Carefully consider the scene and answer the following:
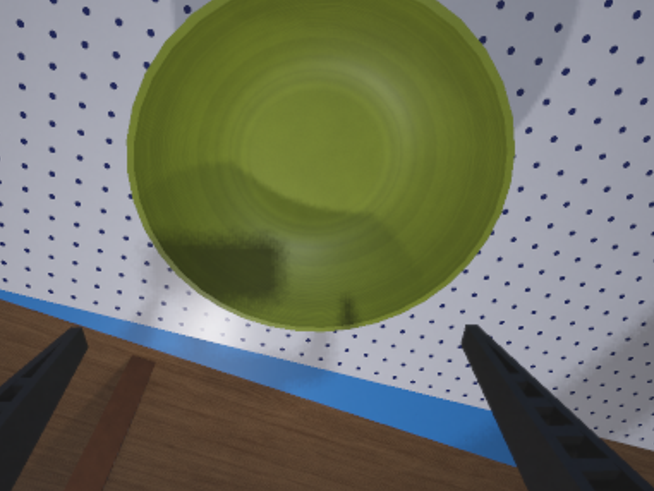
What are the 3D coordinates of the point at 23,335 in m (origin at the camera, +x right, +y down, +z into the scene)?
(-1.144, 0.336, 1.374)

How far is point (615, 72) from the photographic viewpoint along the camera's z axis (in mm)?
187

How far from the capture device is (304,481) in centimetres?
194.2

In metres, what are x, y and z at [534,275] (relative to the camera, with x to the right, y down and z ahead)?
(0.124, 0.017, 0.247)

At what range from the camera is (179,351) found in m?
0.27

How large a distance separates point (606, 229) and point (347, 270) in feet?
0.48

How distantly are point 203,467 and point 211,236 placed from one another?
204.8 centimetres

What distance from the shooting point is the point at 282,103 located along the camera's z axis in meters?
0.18

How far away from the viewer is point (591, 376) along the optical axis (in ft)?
0.98

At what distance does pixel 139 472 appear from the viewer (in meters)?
1.87

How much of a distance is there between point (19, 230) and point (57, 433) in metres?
2.00

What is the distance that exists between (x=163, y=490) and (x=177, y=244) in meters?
2.29

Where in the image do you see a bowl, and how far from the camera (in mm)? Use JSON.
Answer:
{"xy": [320, 148], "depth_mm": 193}

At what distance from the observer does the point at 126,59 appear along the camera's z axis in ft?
0.55

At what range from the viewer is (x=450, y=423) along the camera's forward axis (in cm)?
32.5
